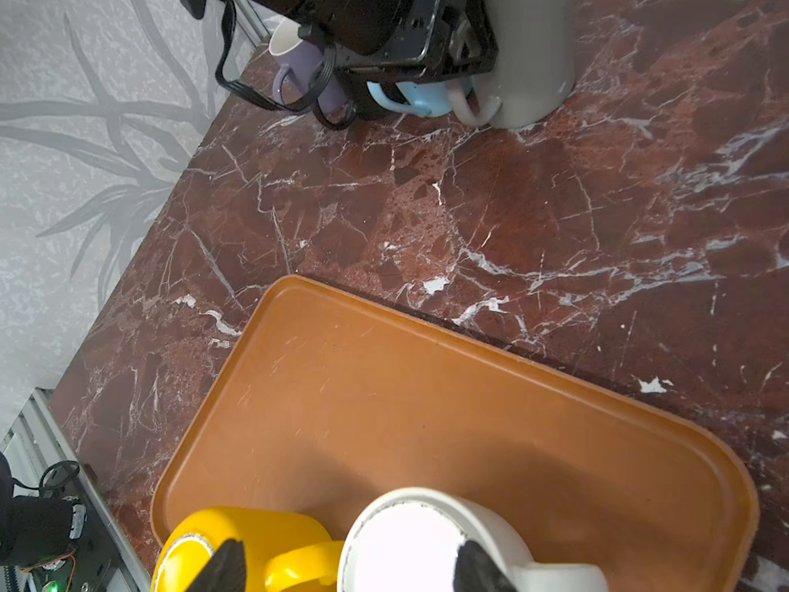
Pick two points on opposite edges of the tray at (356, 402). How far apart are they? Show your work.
Real span ≈ 39.4 cm
Opposite edges: (204, 401), (739, 573)
Span in pixels = sqrt((739 - 204)^2 + (573 - 401)^2) = 562 px
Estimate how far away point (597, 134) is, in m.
0.30
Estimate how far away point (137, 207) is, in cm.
70.4
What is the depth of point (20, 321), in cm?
62.6
